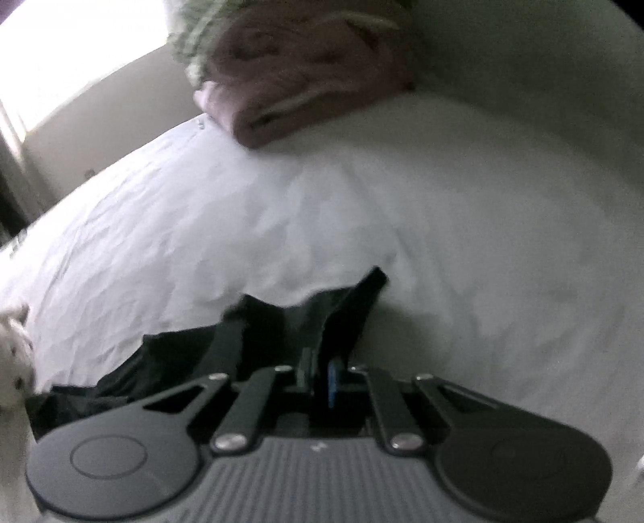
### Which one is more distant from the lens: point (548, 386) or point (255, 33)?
Point (255, 33) sits farther back.

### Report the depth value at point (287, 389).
That's 9.2 centimetres.

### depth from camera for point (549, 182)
Estimated at 28.4 centimetres.

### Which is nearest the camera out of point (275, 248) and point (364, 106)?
Going with point (275, 248).

